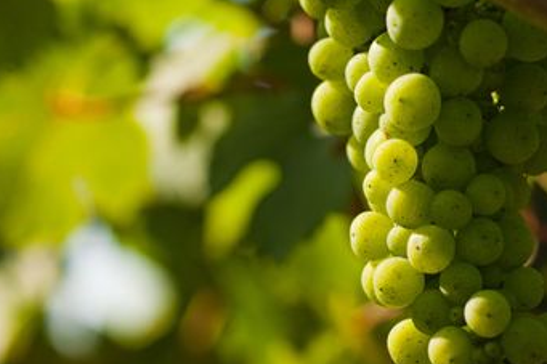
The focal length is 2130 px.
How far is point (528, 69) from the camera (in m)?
0.545
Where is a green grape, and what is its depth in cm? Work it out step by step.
Pixel: (512, 137)
Edge pixels: (485, 140), (538, 133)
Size in pixels = √((538 - 485)² + (140 - 133)²) = 53 px
Real size ≈ 1.4 cm
Depth = focal length · real size / size in pixels = 2130 · 1.4 / 53 = 56.3 cm
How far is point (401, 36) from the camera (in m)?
0.532
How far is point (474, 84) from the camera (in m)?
0.540
